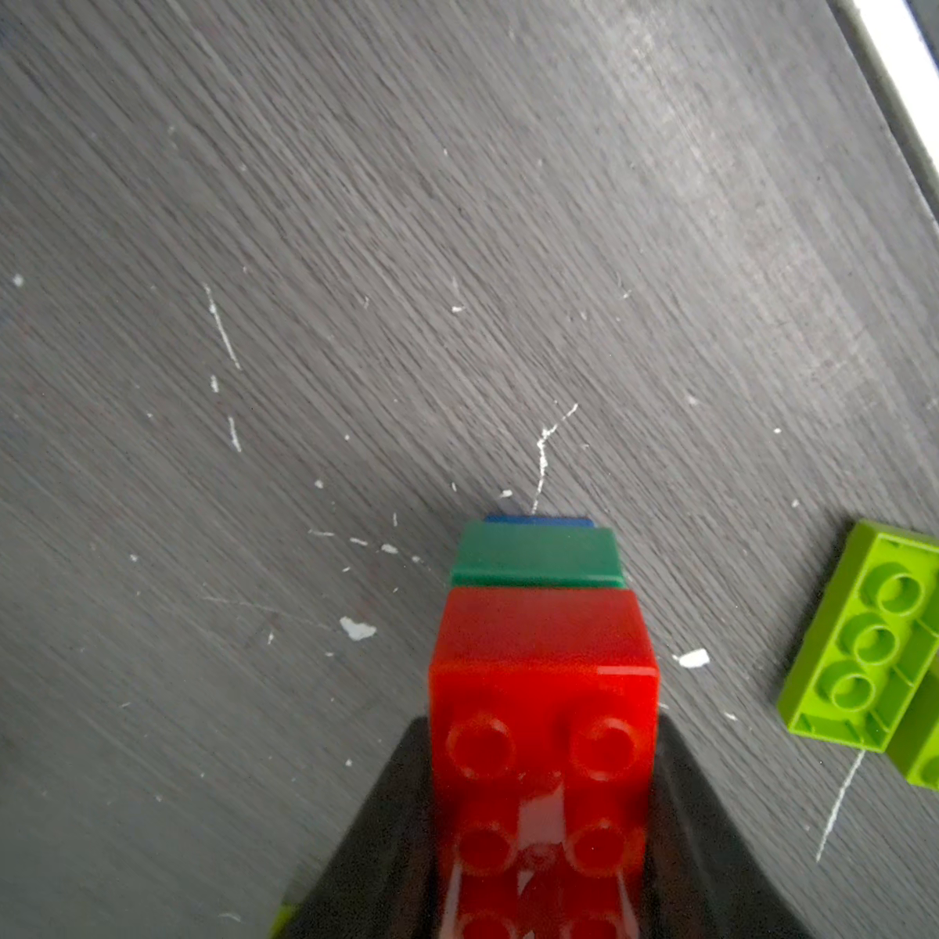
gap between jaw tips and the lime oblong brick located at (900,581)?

It's 12.4 cm.

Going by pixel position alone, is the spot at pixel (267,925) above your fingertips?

No.

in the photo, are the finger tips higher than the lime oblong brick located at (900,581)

No.

